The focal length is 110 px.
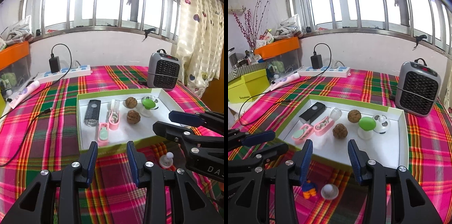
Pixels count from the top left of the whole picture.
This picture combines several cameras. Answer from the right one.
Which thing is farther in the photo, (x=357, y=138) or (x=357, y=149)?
(x=357, y=138)

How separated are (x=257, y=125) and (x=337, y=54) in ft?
1.714

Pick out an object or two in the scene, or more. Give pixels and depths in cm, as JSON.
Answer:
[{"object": "white round toy", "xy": [381, 124], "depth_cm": 20.5}, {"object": "grey heater", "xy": [418, 87], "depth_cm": 19.7}, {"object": "yellow-green box", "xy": [245, 87], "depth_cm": 30.0}, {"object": "orange-lidded bin", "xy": [278, 50], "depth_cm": 40.3}, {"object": "green-rimmed white tray", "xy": [403, 137], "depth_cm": 17.4}, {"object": "small blue-and-orange toy", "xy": [309, 189], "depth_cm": 12.0}]

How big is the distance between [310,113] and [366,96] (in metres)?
0.173

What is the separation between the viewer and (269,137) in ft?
0.449

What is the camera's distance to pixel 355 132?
0.216 meters

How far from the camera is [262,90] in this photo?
40.3 cm

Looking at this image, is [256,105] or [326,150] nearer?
[326,150]

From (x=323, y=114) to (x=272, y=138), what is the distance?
0.140 m

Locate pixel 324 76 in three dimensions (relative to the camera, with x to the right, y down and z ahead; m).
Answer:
(-0.067, -0.154, 0.444)

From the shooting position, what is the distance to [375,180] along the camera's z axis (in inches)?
2.30

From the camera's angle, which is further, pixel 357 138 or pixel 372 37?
pixel 372 37

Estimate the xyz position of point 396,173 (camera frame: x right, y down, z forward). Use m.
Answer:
(0.047, 0.049, 0.068)

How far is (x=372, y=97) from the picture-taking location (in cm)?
30.9

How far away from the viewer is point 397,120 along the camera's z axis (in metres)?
0.230

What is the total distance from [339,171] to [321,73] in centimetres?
39.9

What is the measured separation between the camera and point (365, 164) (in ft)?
0.251

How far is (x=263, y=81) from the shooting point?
15.61 inches
